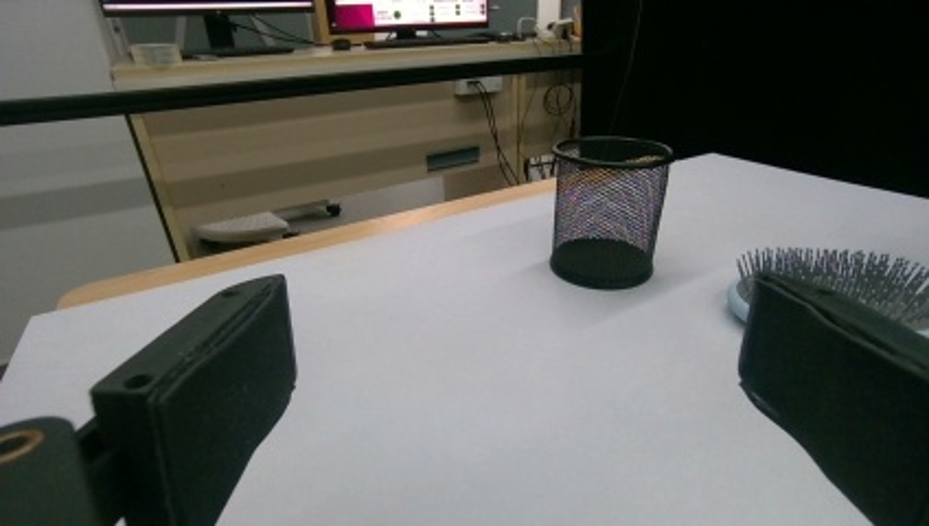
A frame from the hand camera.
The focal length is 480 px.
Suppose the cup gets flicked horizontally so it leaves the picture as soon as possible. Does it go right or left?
Right.

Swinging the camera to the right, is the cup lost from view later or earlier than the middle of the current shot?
Later.

